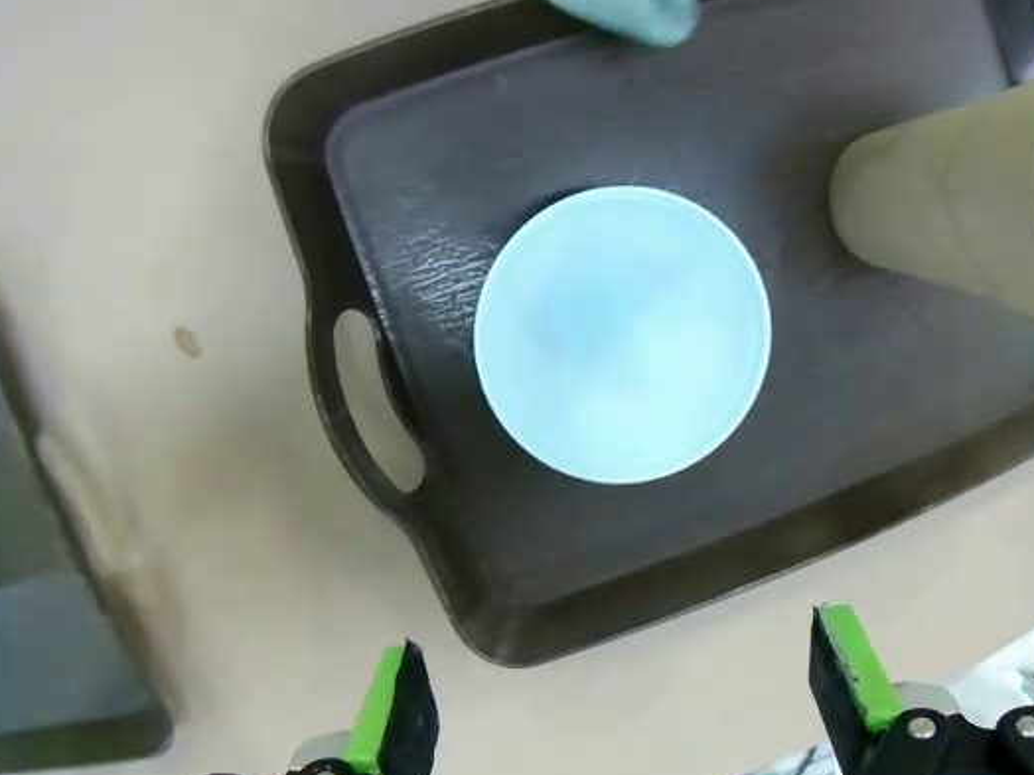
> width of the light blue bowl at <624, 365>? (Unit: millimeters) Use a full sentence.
The width across the light blue bowl at <624, 365> works out to 120 millimeters.
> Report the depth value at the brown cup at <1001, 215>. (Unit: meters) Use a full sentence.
The brown cup at <1001, 215> has a depth from the camera of 0.193 meters.
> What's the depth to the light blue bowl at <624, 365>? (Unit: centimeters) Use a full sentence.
In camera coordinates, the light blue bowl at <624, 365> has a depth of 28.3 centimeters.
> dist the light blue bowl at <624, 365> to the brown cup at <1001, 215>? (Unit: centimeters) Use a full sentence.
The straight-line distance between the light blue bowl at <624, 365> and the brown cup at <1001, 215> is 15.2 centimeters.
